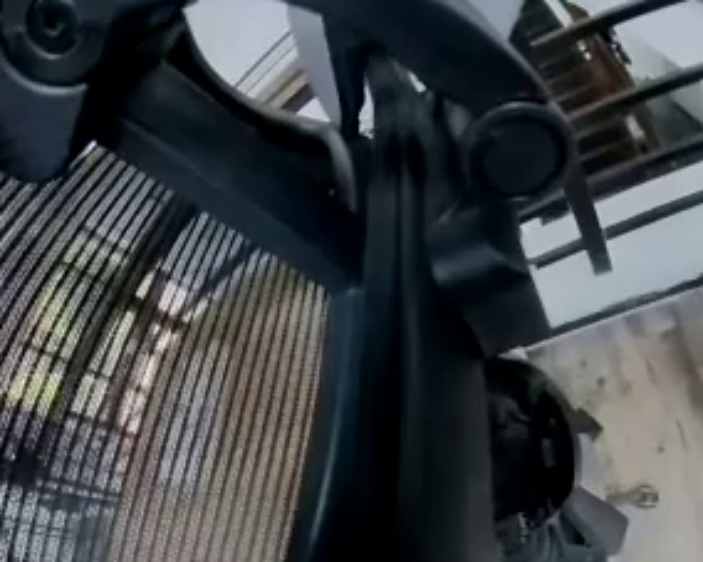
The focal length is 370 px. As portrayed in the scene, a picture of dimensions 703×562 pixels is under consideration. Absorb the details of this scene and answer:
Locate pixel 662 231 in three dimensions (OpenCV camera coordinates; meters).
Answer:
(0.842, -0.202, 0.863)

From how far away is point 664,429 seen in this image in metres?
0.69

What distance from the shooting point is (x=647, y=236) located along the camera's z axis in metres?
0.89

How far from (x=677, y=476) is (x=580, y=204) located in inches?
29.66

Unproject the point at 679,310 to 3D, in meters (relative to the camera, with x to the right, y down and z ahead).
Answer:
(0.923, 0.018, 0.834)

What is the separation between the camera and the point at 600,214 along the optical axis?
0.96m

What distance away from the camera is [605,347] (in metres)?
0.94

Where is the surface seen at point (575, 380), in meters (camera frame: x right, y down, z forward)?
(0.656, 0.261, 0.945)

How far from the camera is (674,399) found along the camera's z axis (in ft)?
2.34

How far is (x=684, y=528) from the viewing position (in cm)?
51.4

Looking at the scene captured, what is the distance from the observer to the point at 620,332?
3.045ft

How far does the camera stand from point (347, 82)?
218mm

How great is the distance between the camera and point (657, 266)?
88.6 centimetres

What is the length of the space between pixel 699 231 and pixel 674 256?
0.335 feet
